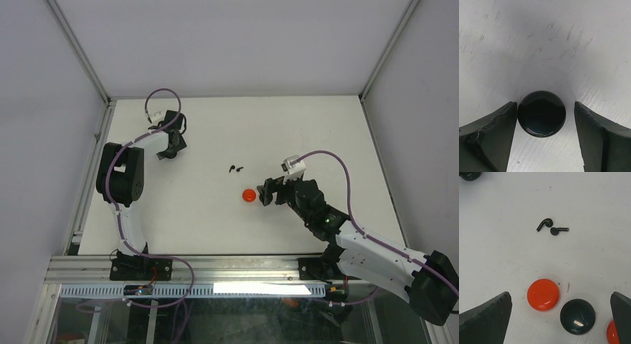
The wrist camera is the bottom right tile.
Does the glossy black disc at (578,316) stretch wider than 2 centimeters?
yes

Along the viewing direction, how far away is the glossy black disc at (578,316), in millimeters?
242 millimeters from the camera.

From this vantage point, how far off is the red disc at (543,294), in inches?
Estimated at 10.3 inches.

